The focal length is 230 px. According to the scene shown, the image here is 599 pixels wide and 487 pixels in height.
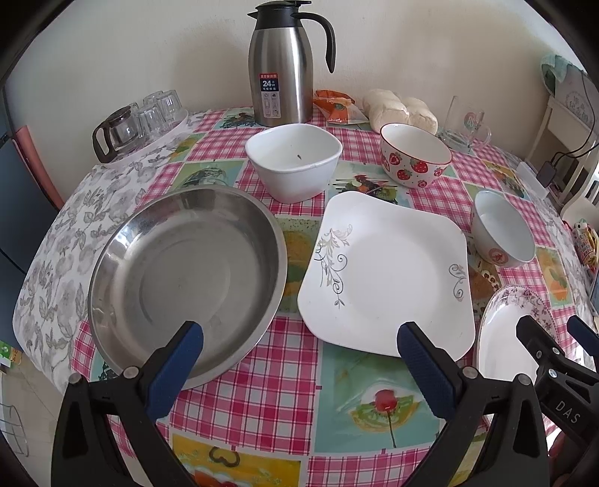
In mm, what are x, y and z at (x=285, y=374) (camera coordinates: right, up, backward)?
(-11, -98, -175)

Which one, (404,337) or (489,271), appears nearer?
(404,337)

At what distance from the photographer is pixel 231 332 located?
0.197 metres

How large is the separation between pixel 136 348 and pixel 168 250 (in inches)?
4.92

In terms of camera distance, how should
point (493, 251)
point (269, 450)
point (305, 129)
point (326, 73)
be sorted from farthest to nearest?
point (326, 73), point (305, 129), point (493, 251), point (269, 450)

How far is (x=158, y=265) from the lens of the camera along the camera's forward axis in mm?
238

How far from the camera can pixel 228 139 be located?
1.257ft

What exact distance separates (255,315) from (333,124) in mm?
404

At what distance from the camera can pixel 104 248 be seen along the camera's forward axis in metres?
0.212

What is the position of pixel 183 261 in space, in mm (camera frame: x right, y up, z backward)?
(-132, -4, -240)

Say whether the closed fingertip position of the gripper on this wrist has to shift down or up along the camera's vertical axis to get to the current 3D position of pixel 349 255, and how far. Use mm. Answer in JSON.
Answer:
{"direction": "up", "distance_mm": 37}

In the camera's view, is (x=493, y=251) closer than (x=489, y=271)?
Yes

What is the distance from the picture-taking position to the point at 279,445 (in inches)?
5.46

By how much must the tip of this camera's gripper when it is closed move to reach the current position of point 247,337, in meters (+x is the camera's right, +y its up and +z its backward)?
(-0.039, -0.027, -0.037)

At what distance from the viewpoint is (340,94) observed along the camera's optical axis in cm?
42.5

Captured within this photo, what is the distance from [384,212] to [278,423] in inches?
9.31

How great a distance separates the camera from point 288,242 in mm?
253

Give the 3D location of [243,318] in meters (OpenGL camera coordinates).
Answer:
(-0.051, -0.057, -0.204)

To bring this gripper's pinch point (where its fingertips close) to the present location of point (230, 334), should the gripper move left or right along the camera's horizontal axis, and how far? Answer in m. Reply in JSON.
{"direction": "left", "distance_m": 0.062}

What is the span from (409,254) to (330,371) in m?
0.149

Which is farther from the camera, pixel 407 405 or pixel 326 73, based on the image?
pixel 326 73

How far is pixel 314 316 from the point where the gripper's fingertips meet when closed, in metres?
0.049

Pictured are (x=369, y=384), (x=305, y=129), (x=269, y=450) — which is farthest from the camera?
(x=305, y=129)

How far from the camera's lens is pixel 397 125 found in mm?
295

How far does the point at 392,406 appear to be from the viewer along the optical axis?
0.506ft

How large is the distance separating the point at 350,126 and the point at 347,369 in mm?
436

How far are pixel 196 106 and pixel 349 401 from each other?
0.728 metres
